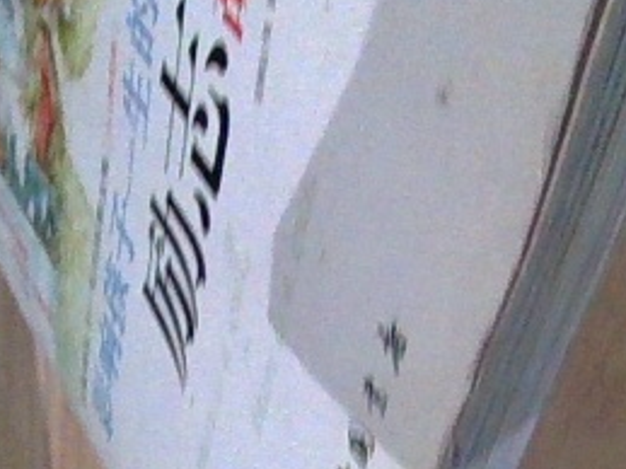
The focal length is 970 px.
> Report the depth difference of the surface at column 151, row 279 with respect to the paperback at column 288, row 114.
4.0 cm.
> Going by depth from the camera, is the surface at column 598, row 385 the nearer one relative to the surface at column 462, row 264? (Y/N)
N.
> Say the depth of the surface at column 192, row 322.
14.3 cm.
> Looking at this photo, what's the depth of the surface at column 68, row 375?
20.1 cm.
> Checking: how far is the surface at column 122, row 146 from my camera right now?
16.2 cm.
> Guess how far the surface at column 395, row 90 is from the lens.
9.7 cm.
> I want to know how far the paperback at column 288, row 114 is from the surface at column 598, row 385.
13.2 cm.
